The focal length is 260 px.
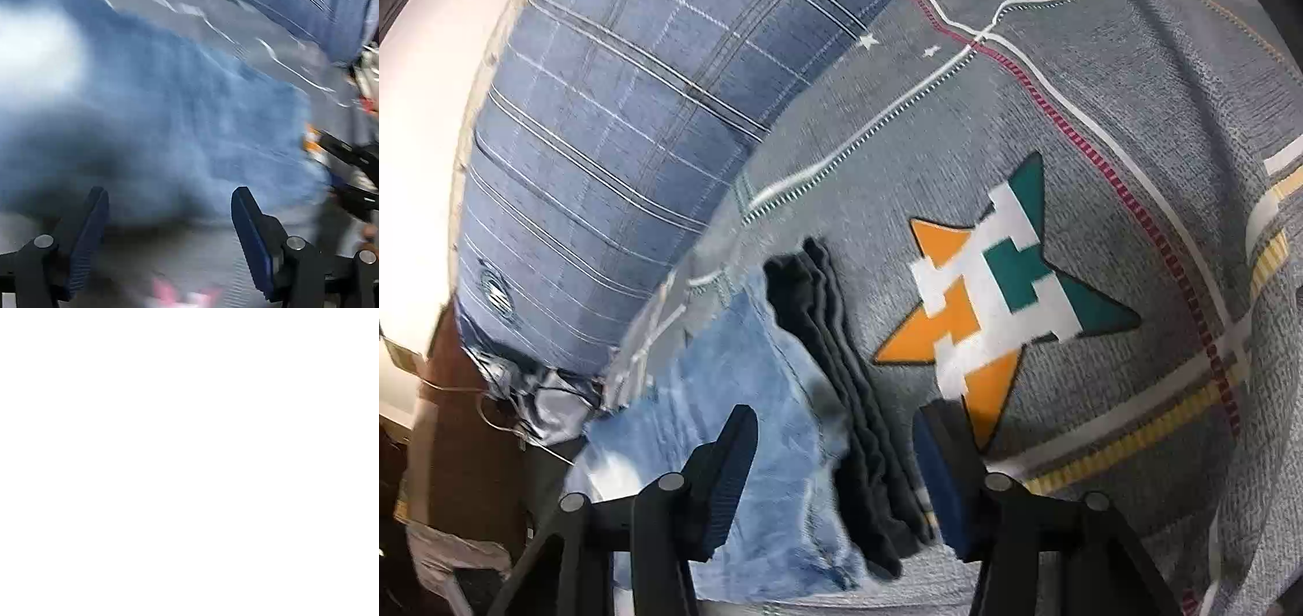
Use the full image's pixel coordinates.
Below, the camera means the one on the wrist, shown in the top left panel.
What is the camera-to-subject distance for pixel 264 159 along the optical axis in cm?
27.0

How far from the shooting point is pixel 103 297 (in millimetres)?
154

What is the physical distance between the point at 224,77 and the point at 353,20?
543mm

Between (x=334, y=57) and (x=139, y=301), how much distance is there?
73.2cm

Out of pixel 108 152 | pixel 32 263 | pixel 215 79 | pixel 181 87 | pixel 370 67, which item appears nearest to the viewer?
pixel 32 263

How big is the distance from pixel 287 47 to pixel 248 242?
1.400ft

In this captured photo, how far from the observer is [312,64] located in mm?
508

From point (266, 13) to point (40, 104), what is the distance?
47.9 cm

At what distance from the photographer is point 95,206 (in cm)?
9.6

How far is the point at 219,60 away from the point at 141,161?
150mm

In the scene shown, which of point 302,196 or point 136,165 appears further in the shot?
point 302,196

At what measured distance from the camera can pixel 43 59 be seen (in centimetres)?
16.1

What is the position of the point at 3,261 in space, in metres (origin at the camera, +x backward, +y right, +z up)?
(-0.066, -0.060, -0.038)

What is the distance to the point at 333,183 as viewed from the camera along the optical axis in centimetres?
30.3

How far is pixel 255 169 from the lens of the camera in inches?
10.18

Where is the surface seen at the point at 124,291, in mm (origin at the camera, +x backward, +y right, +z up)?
(-164, -44, -99)

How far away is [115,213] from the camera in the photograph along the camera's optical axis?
172mm

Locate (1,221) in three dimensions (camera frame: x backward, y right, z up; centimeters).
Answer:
(-12.9, -11.6, -4.6)

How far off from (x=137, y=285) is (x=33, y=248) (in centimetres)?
12.0

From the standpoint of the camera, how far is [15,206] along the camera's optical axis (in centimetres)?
13.5

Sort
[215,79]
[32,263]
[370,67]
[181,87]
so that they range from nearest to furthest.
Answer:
[32,263]
[181,87]
[215,79]
[370,67]

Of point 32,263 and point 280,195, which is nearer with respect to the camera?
point 32,263

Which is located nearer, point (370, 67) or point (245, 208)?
point (245, 208)
